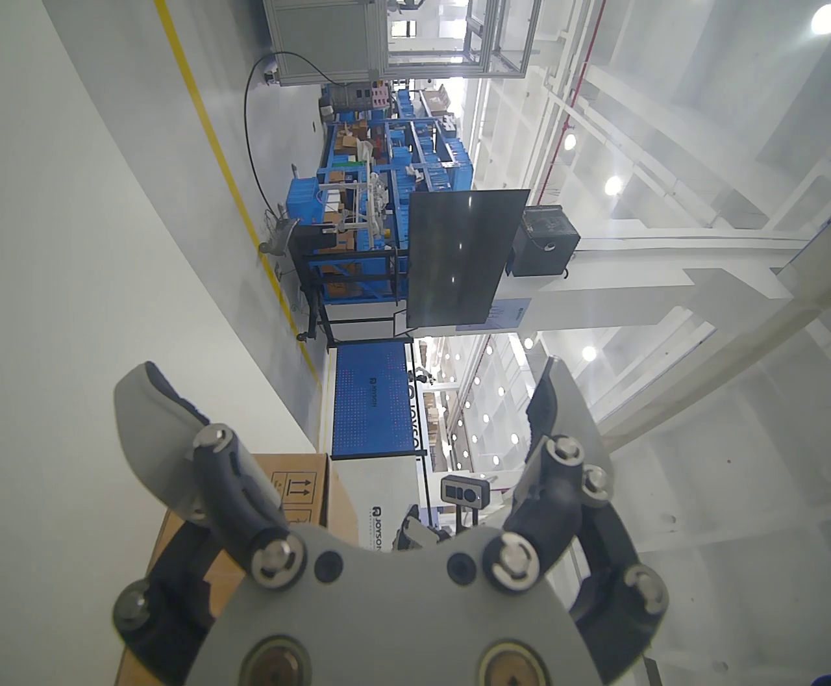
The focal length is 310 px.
Of the blue board at x=373, y=422 and the box at x=324, y=503, the one farther from the camera is the blue board.
In reality, the blue board at x=373, y=422 is 0.86 m wide.
The real-world distance between the box at x=324, y=503 and the blue board at x=373, y=422 is approximately 3.22 m.
